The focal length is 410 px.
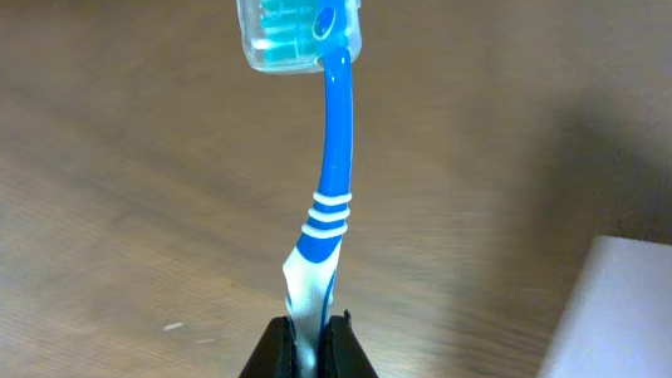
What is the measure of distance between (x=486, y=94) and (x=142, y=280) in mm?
214

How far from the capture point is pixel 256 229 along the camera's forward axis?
0.208 metres

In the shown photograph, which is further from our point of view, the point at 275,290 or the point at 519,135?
the point at 519,135

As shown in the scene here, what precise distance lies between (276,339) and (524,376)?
0.236m

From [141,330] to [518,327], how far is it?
21.7cm

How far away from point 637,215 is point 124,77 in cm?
32.2

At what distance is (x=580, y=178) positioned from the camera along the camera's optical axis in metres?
0.265

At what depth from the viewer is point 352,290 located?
0.224m

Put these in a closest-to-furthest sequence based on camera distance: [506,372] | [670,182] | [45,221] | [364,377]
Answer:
[364,377], [45,221], [506,372], [670,182]

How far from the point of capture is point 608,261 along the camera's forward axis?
10.04 inches

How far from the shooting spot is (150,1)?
191 mm

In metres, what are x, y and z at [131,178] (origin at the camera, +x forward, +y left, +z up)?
(0.190, 0.098, 0.005)

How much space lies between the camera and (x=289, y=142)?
21.2 centimetres

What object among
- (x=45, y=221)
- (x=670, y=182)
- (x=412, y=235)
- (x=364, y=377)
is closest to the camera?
(x=364, y=377)

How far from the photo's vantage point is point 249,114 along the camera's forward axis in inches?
8.08

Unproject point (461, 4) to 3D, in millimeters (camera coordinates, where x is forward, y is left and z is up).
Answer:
(238, -72, 106)

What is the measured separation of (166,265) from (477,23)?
0.218m

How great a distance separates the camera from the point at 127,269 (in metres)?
0.191

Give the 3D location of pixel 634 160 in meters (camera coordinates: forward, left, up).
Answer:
(0.278, -0.196, 0.019)

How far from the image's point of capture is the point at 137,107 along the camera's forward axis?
19.0cm

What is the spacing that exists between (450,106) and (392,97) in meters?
0.036

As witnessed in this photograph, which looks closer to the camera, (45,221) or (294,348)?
(294,348)

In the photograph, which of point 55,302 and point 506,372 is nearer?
point 55,302
